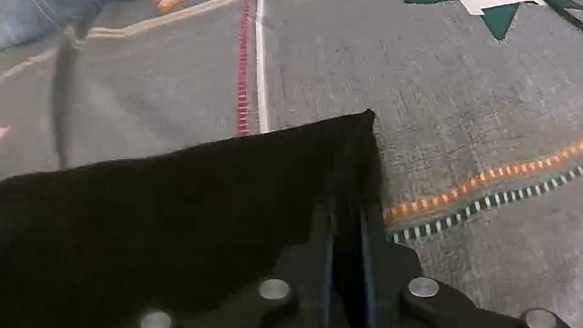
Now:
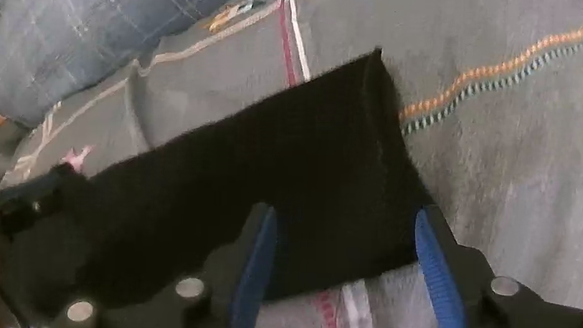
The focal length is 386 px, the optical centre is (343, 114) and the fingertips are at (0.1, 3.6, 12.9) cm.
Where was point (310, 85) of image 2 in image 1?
[271, 138]
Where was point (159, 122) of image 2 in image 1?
[78, 119]
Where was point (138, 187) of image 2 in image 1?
[42, 213]
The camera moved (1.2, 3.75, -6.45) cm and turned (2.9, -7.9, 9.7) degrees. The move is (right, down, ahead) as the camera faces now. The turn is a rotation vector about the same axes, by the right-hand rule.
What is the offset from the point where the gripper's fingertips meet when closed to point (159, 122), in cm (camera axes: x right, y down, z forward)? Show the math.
In image 1: (78, 119)
Lens distortion: too large to triangulate
Depth ≈ 29.7 cm
Right of the camera ≈ -15.4 cm
Down from the camera ≈ 0.7 cm
Offset = (right, down, depth) - fingertips = (-15.4, 0.7, 29.7) - (0.1, 3.6, 12.9) = (-15.5, -2.9, 16.8) cm
Between the fingers? no
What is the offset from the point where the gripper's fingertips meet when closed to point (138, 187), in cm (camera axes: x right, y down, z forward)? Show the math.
In image 1: (42, 213)
Lens distortion: too large to triangulate
Depth ≈ 22.2 cm
Right of the camera ≈ -13.3 cm
Down from the camera ≈ 4.7 cm
Offset = (right, down, depth) - fingertips = (-13.3, 4.7, 22.2) - (0.1, 3.6, 12.9) = (-13.4, 1.1, 9.3) cm
Between the fingers? no
